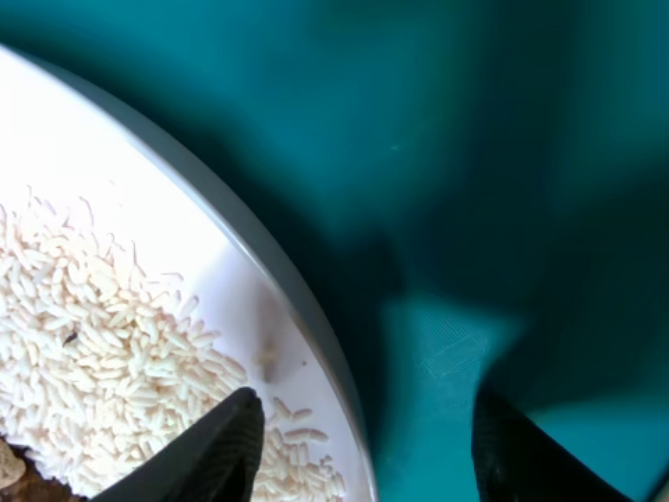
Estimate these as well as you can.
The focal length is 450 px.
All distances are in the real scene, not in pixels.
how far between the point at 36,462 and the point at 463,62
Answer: 13.6 cm
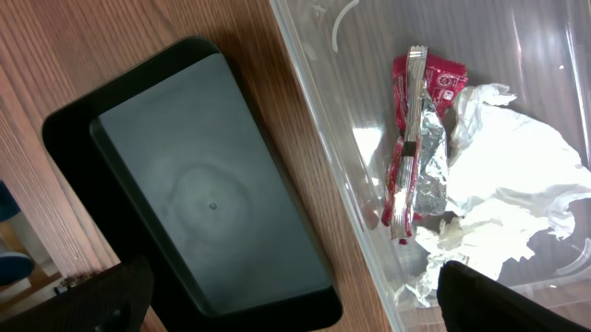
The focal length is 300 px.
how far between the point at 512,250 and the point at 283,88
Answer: 22.1 cm
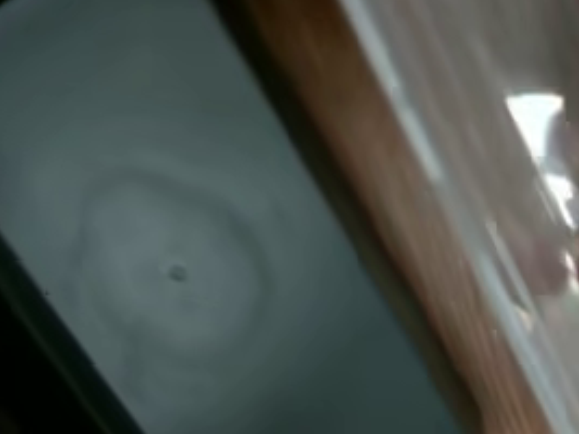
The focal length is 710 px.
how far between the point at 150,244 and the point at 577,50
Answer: 18.4 cm
